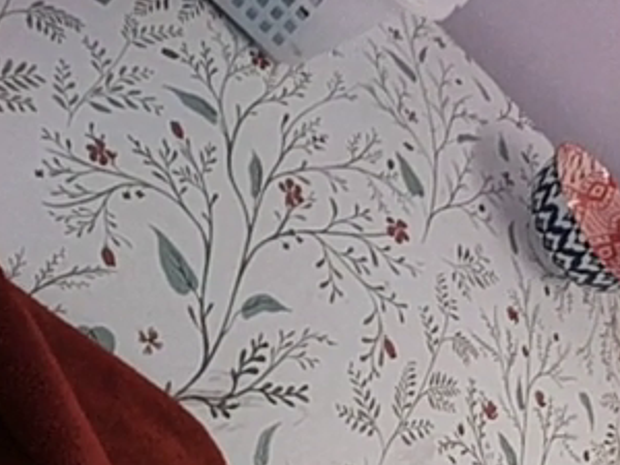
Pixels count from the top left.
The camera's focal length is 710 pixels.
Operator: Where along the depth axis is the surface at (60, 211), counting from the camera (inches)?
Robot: 10.6 in
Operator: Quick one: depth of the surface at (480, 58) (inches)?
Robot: 24.7 in
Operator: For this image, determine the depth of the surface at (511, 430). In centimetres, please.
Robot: 38.4 cm
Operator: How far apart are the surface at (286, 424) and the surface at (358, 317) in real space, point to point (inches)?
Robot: 3.1 in
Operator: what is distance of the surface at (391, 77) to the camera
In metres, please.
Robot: 0.488 m
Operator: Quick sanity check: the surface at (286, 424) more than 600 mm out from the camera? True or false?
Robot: False
